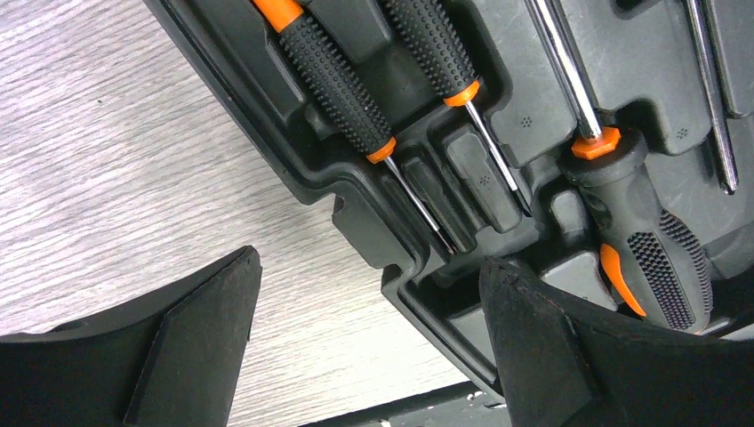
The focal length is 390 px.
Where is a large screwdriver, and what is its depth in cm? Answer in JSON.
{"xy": [341, 93], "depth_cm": 10.9}
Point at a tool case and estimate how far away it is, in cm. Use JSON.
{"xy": [632, 33], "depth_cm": 10.6}
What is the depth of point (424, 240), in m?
0.134
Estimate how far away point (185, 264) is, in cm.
16.7
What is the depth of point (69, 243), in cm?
15.8
